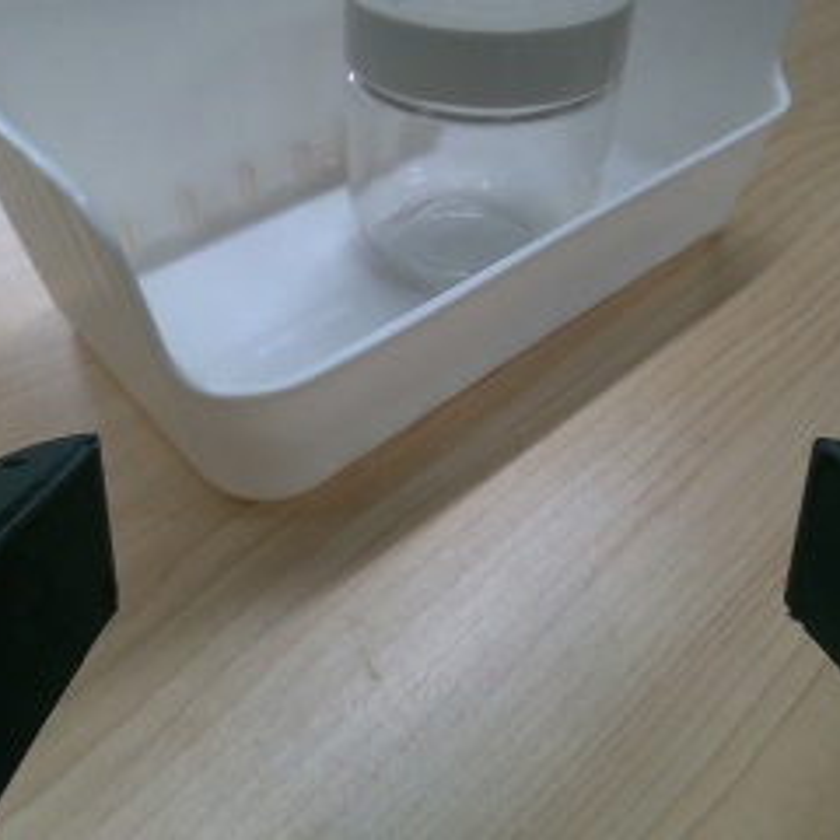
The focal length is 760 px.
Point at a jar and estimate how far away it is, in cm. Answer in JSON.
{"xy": [484, 78], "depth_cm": 18.4}
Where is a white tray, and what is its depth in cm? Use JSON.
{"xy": [152, 110], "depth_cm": 24.5}
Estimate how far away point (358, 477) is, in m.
0.206
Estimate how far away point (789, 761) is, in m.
0.154
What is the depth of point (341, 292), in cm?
25.7
